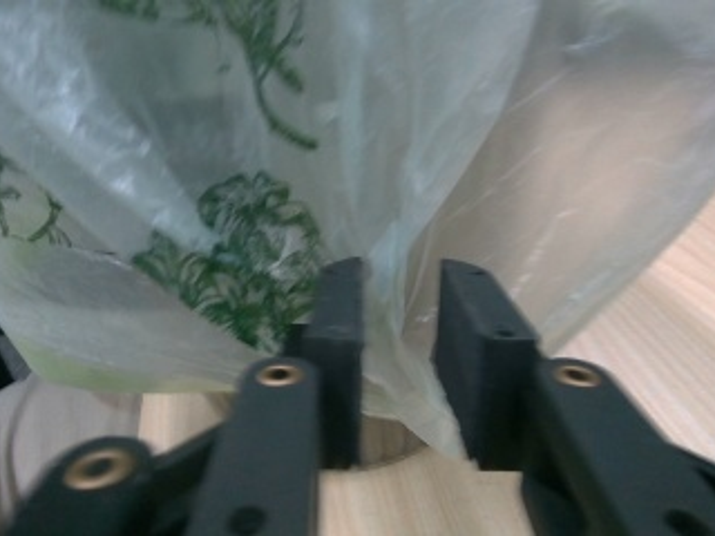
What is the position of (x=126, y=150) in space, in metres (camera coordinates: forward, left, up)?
(0.144, 0.069, 0.035)

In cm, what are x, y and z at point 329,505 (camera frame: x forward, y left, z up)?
(23.1, 1.3, -11.3)

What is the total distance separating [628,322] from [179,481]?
0.30m

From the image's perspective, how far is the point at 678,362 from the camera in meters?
0.27

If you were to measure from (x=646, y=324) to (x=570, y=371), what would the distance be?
263mm

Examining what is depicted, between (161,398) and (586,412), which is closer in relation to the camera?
(586,412)

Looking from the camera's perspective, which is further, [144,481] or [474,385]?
[474,385]

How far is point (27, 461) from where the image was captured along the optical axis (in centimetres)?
32.3

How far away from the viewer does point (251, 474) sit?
0.174ft

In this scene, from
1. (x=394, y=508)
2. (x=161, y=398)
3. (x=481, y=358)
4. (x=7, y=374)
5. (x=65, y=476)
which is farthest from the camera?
(x=7, y=374)

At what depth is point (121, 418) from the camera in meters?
0.35

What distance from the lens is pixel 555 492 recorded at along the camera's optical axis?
0.215ft

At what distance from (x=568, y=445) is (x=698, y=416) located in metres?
0.24

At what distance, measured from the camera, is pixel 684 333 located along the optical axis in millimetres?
285

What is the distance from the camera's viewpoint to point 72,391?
0.37 metres

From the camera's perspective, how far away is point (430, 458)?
0.797ft

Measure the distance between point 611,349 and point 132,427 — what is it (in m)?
0.32

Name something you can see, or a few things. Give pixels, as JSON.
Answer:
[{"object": "bag", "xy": [445, 110]}]
